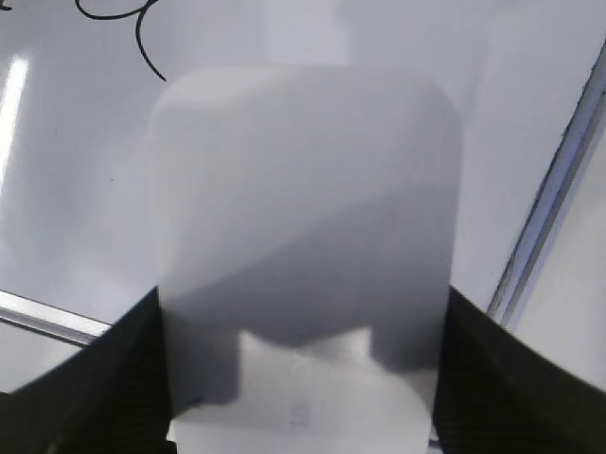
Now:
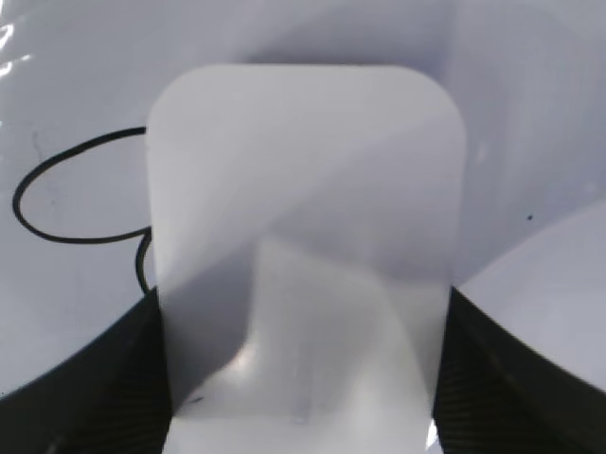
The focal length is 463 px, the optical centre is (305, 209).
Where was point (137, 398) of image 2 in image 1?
on the gripper
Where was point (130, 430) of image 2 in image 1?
on the gripper
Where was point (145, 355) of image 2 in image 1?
on the gripper
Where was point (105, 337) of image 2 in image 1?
on the gripper
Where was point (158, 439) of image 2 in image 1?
on the gripper
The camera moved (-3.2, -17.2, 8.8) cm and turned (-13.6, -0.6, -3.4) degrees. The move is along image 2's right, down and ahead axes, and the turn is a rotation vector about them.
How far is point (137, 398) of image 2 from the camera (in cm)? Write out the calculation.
In image 1: it moves with the camera, so can't triangulate
Estimated depth ≈ 8.7 cm
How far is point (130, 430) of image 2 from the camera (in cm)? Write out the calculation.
In image 1: it moves with the camera, so can't triangulate
Estimated depth ≈ 8.3 cm
